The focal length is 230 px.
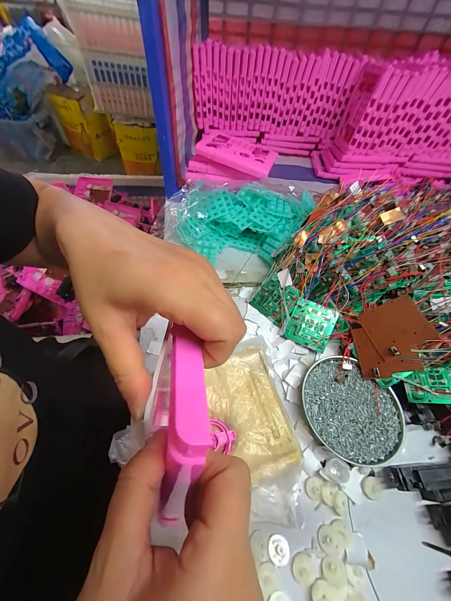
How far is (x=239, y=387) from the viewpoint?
0.319 metres

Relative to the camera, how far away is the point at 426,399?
1.019ft

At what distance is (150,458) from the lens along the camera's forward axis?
0.122 m

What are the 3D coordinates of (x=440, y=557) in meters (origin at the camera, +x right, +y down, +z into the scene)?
(0.240, 0.286, 0.258)

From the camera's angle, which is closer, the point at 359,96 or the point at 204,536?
the point at 204,536

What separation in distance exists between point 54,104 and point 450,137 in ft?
7.702

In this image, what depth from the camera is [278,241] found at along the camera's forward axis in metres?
0.433

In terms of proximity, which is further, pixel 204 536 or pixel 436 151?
pixel 436 151

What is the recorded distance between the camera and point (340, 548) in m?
0.253

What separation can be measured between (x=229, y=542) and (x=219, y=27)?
0.988 m

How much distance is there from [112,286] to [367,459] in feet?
1.157

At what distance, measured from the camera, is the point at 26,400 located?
0.204m

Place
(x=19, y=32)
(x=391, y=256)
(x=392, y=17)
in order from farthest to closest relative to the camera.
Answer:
(x=19, y=32) > (x=392, y=17) > (x=391, y=256)

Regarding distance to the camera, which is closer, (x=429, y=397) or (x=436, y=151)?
(x=429, y=397)

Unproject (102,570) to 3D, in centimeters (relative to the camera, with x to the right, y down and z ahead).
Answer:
(-5.0, 11.0, 9.5)

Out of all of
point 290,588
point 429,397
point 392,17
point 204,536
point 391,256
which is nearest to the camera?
point 204,536

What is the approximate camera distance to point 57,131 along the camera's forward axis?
6.017 ft

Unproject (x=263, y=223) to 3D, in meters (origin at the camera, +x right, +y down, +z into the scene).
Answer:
(0.074, -0.150, 0.451)

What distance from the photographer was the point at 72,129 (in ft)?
5.743

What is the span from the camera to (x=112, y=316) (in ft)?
0.431

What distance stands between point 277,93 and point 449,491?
0.857m

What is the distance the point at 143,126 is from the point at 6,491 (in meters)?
1.743

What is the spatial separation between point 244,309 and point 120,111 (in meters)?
1.578
